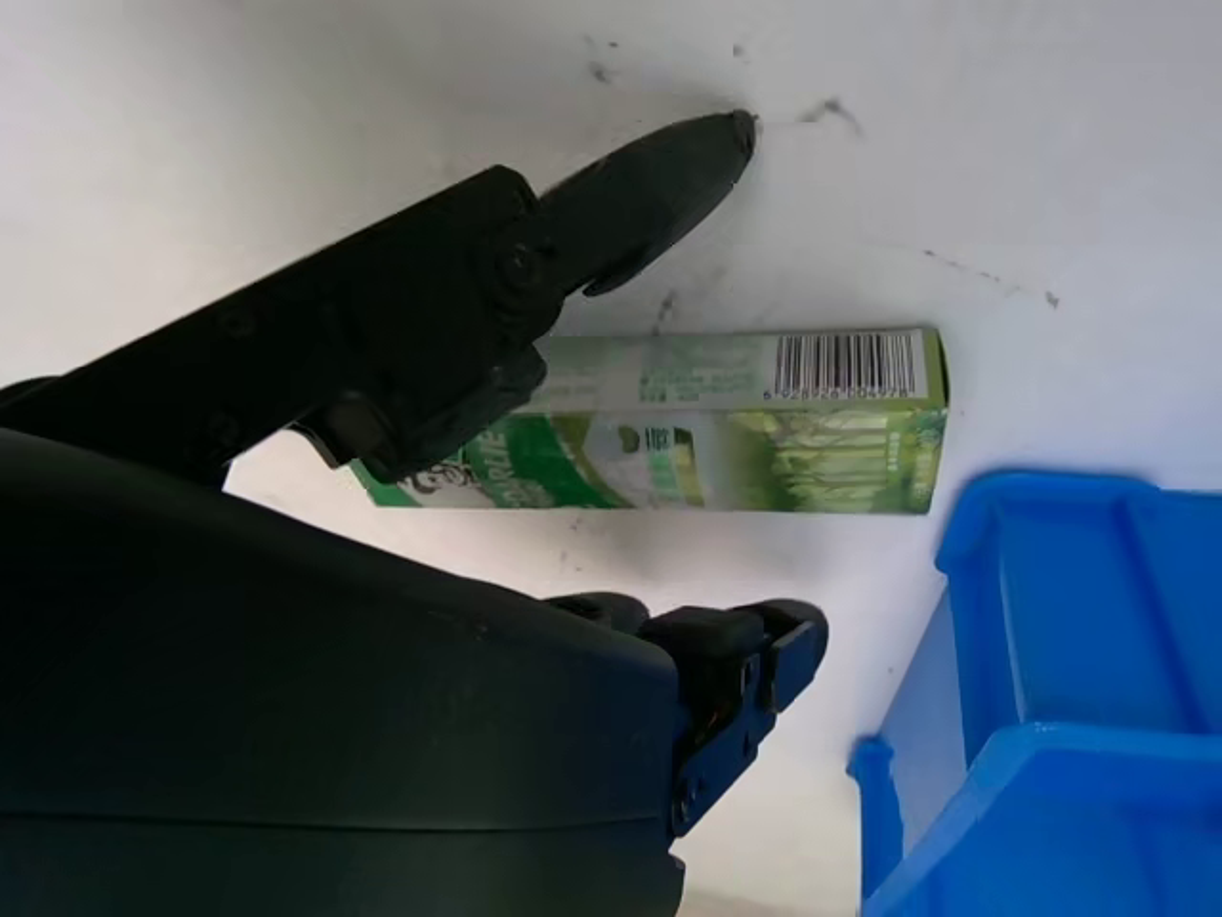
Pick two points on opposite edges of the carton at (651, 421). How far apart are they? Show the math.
True size ≈ 4.2 cm
Edge pixels: (651, 337), (651, 509)
Size in the image = 509 − 337 = 172 px
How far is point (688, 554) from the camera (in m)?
0.253
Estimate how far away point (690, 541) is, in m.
0.248
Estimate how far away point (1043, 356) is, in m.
0.176
